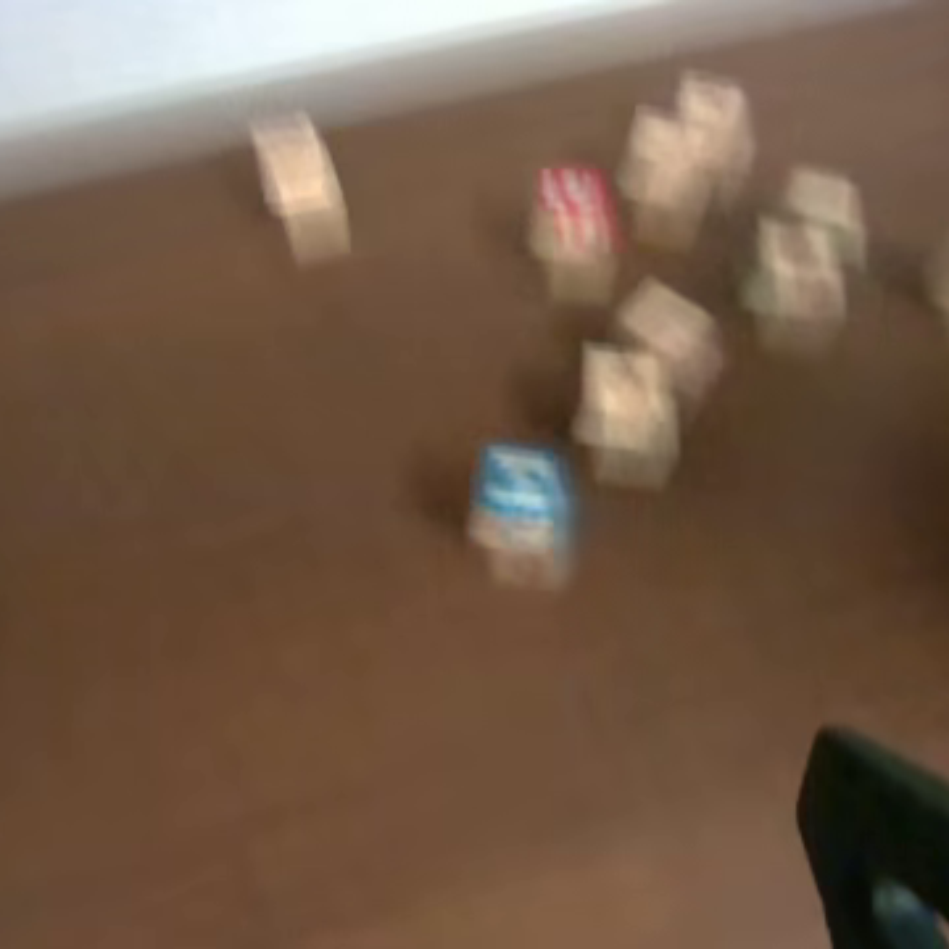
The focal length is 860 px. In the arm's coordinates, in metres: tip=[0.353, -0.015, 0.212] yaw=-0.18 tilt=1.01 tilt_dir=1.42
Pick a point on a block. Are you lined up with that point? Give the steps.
Block: at (523, 483)
Where the gripper would land if lowered straight down: (404, 924)
Gap right in the image ≈ 0.047 m
Gap up in the image ≈ 0.152 m
Image right, in the arm's axes = (cos(yaw), sin(yaw)) = (cos(-0.18), sin(-0.18)) = (0.984, -0.179)
Image up, in the arm's axes = (-sin(yaw), cos(yaw)) = (0.179, 0.984)
Move = gap right · image right + gap up · image up = 0.047 · (0.984, -0.179) + 0.152 · (0.179, 0.984) = (0.073, 0.141) m
New position = tip + move = (0.353, -0.015) + (0.073, 0.141) = (0.426, 0.126) m
Length of the move = √(0.073² + 0.141²) = 0.159 m
Lined up (within 0.02 m)? 0.159 ≥ 0.02, so no
